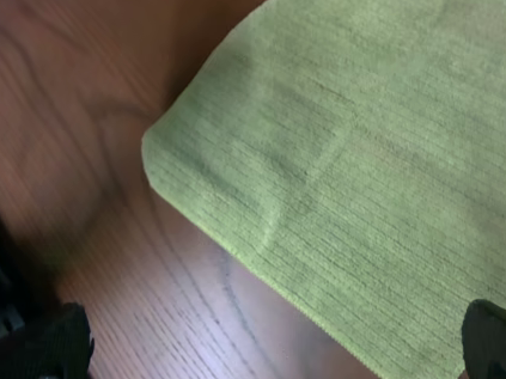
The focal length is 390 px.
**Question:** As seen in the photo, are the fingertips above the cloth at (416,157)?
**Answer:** No.

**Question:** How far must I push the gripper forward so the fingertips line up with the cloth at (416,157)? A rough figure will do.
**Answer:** Approximately 20 cm.

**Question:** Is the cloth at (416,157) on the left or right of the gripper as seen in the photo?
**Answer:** Right, no doubt.

